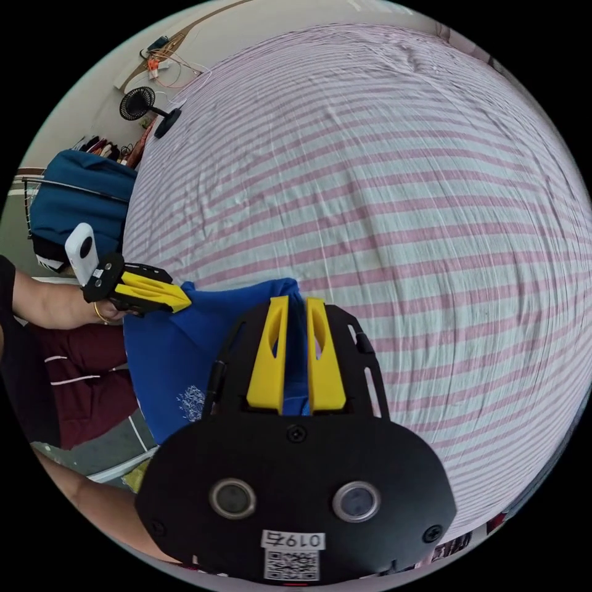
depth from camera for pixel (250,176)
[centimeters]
25.4 cm or so.
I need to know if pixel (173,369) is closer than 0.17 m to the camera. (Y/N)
N
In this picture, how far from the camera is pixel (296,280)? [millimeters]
The camera is 226 mm from pixel (296,280).
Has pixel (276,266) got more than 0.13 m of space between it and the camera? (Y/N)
Y
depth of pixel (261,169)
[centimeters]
About 24.5 cm.
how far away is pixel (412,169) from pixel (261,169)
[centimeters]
That's roughly 23.7 cm.
